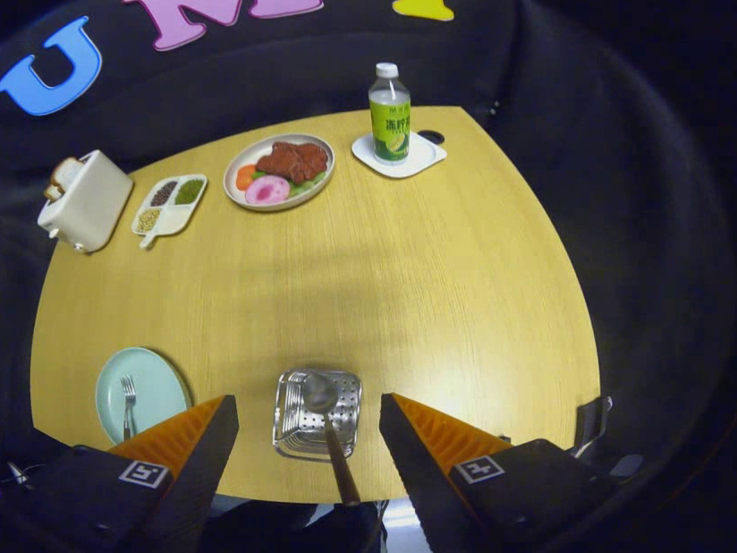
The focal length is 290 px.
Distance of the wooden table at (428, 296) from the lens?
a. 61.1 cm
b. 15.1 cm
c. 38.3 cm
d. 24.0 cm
c
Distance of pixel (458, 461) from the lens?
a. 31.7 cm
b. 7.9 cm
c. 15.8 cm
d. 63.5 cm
b
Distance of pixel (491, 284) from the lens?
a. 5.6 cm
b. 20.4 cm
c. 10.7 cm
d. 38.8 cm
d
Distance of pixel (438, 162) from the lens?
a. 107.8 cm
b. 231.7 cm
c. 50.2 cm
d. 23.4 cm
c
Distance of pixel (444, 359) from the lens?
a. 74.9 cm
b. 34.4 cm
b
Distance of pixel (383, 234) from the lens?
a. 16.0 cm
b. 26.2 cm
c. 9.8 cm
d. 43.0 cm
d
